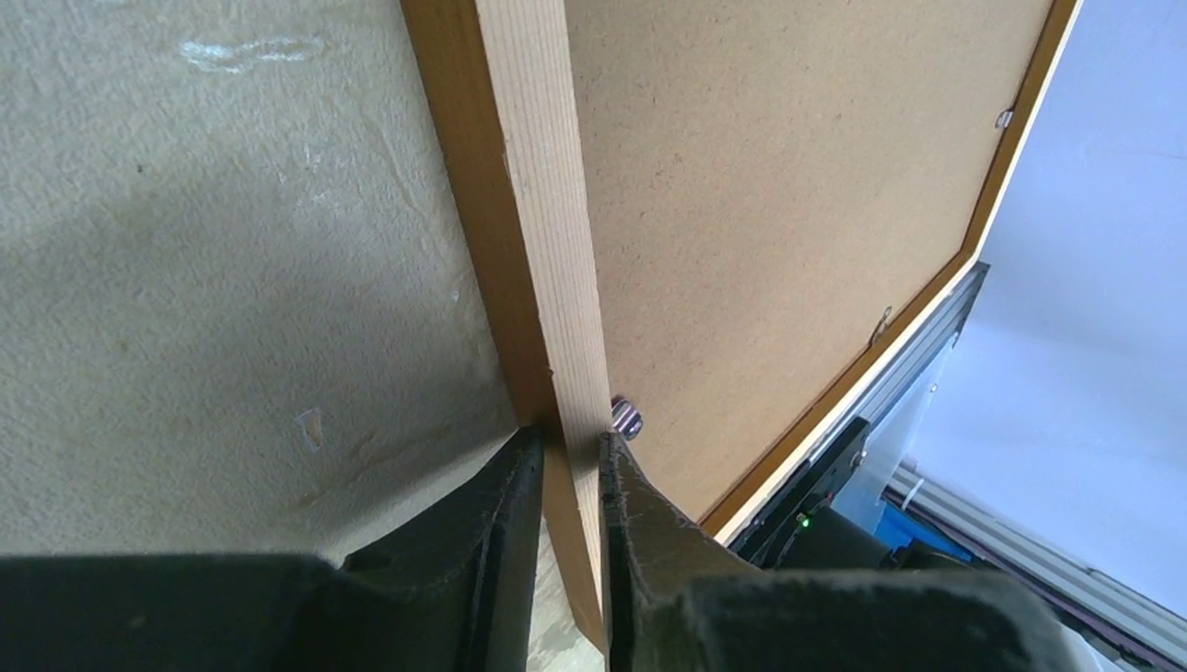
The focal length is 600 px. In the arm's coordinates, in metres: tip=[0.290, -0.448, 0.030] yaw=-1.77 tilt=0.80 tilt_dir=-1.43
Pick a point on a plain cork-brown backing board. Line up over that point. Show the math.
Plain cork-brown backing board: pixel (788, 133)
Spot straight below the gripper: (570, 440)
Error right in the picture: about 0.091 m
Error up in the picture: about 0.057 m
Picture right, in the arm's axes = (cos(yaw), sin(yaw)) = (cos(-1.77), sin(-1.77)) = (-0.198, -0.980)
Picture up, in the arm's axes = (-sin(yaw), cos(yaw)) = (0.980, -0.198)
Move = error right * picture right + error up * picture up = 0.091 * (-0.198, -0.980) + 0.057 * (0.980, -0.198) = (0.038, -0.100) m
New position = tip + move = (0.290, -0.448) + (0.038, -0.100) = (0.328, -0.548) m
Length of the move = sqrt(0.038^2 + (-0.100)^2) = 0.107 m
Lined up already (within 0.02 m)? 0.107 >= 0.02, so no
